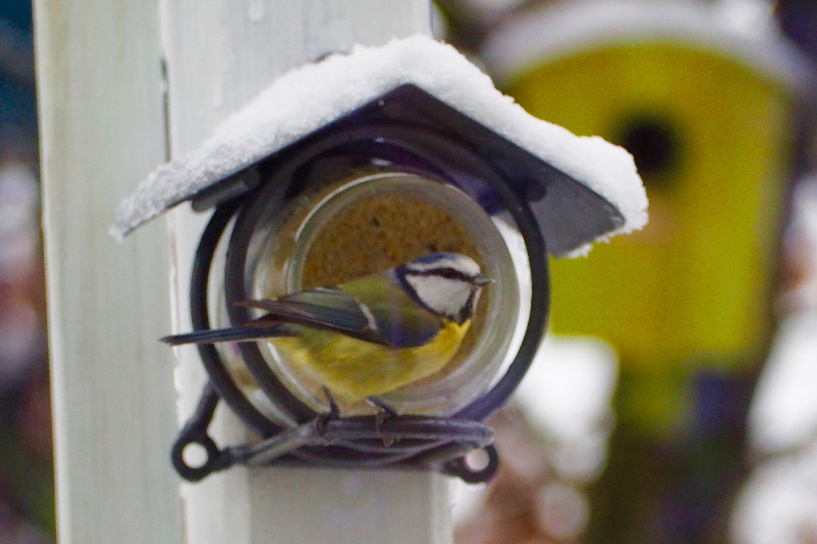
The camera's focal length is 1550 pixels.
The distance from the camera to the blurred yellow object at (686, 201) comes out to 99.2 cm.
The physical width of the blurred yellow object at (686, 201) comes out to 19.8 cm.
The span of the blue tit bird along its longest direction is 10.6 cm.
